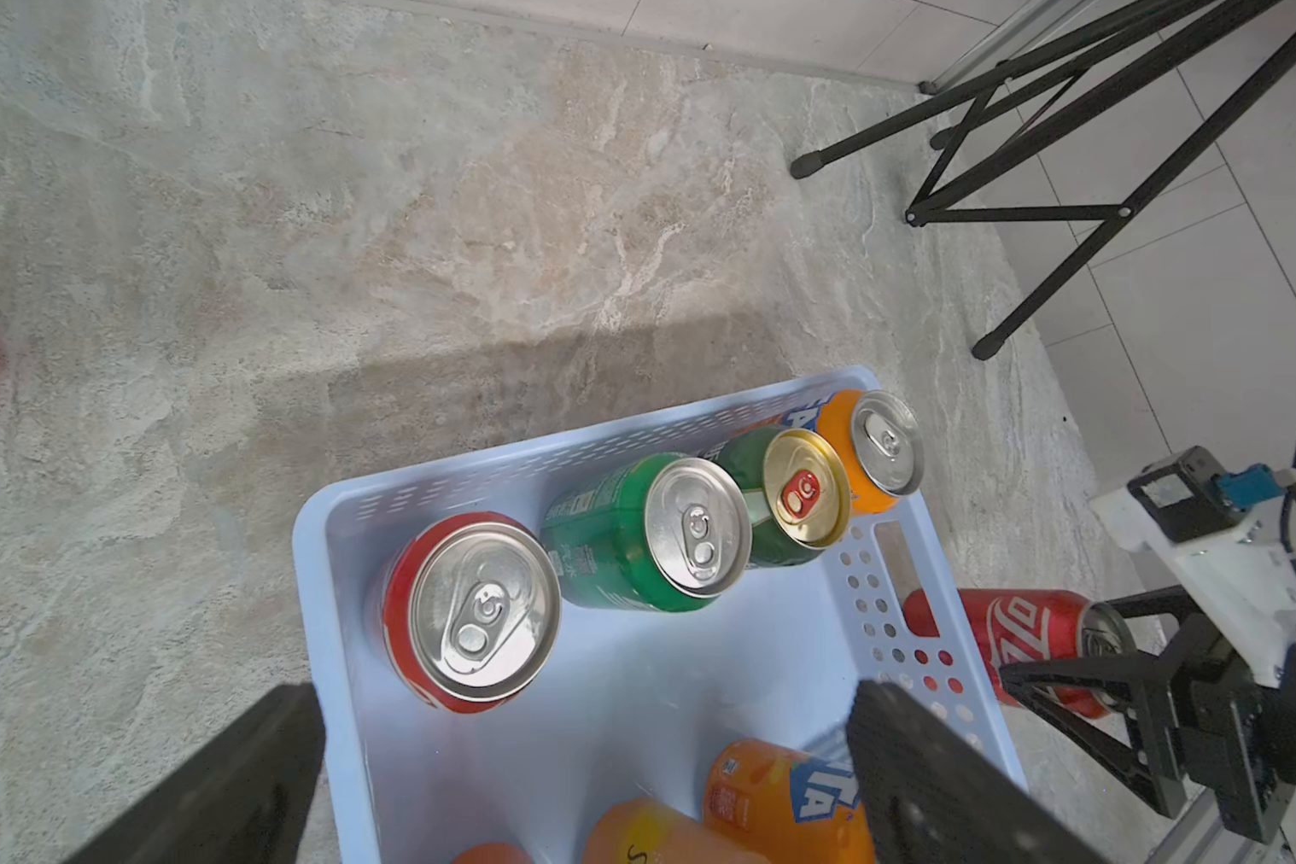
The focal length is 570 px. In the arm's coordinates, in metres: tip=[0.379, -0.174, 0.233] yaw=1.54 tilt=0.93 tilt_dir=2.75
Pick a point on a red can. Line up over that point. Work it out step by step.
Red can: pixel (472, 610)
Spot straight below the gripper: (450, 663)
Offset right in the picture ≈ 0.006 m
Offset up in the picture ≈ 0.014 m
Picture right, in the arm's axes = (cos(yaw), sin(yaw)) = (cos(1.54), sin(1.54)) = (0.031, 1.000)
Picture up, in the arm's axes = (-sin(yaw), cos(yaw)) = (-1.000, 0.031)
Move = offset right × picture right + offset up × picture up = 0.006 × (0.031, 1.000) + 0.014 × (-1.000, 0.031) = (-0.014, 0.006) m
New position = tip + move = (0.379, -0.174) + (-0.014, 0.006) = (0.365, -0.168) m
Distance to move = √((-0.014)² + 0.006²) = 0.015 m
Lined up to begin with (within 0.02 m)? 0.015 < 0.02, so yes
